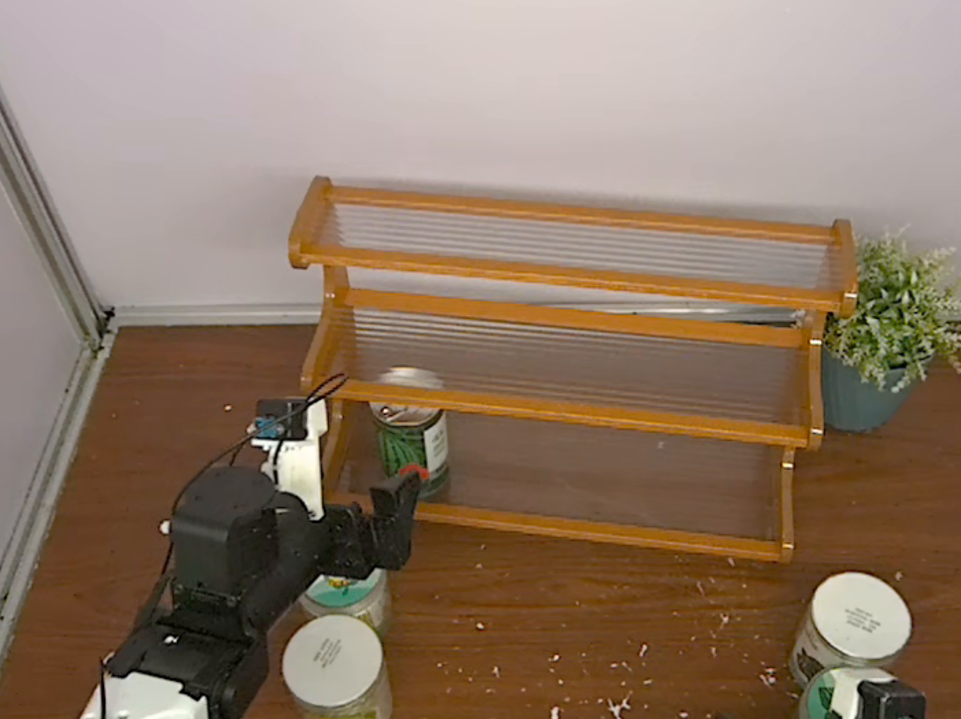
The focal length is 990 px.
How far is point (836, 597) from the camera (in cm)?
87.8
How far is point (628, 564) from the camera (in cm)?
101.2
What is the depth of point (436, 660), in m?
0.95
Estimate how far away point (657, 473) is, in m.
1.11
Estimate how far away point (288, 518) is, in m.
0.73
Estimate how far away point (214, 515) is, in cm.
62.5
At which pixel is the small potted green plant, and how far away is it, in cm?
(910, 322), 98.1 cm
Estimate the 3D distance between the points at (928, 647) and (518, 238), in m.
0.55
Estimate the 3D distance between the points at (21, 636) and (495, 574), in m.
0.47
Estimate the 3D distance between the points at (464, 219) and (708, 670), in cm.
48.3
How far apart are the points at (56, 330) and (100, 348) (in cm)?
5.5
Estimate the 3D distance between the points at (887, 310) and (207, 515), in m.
0.70
